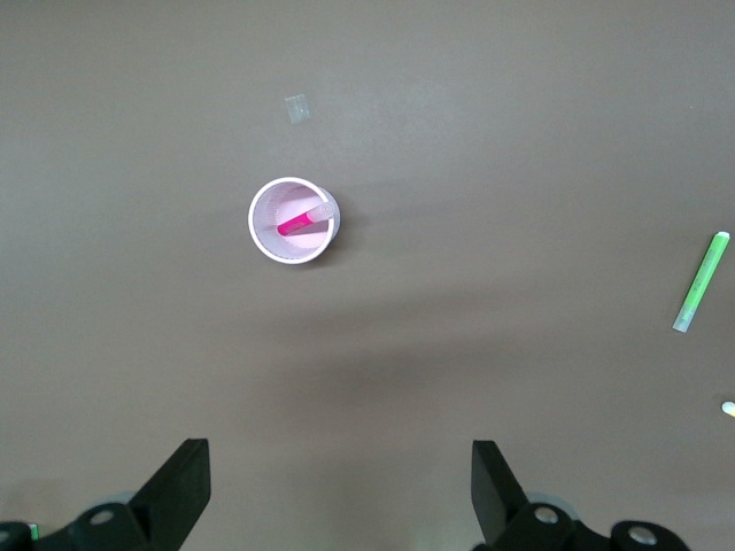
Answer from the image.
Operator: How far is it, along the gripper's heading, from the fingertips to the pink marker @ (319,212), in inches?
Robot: Around 12.0 inches.
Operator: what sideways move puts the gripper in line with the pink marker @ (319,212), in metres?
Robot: Left by 0.043 metres.
